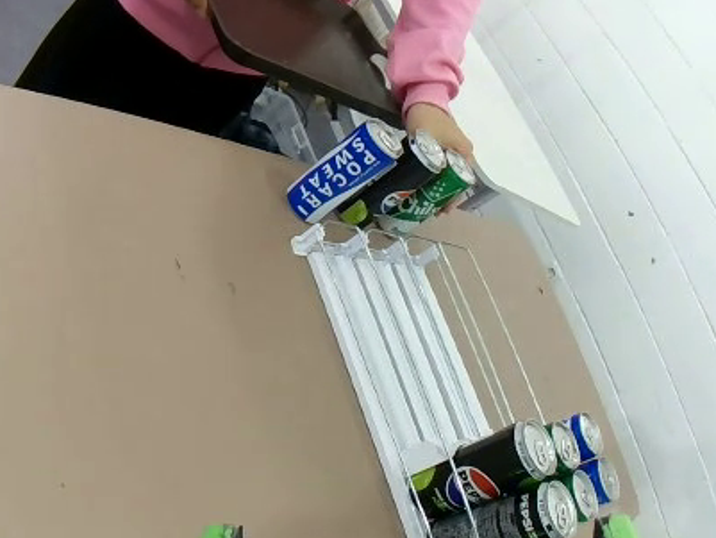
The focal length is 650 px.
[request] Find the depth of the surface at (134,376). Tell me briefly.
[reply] Close to 45.4cm.
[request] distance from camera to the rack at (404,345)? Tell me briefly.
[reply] 71.9cm or so.
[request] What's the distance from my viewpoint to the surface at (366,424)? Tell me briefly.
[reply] About 61.7cm from the camera.
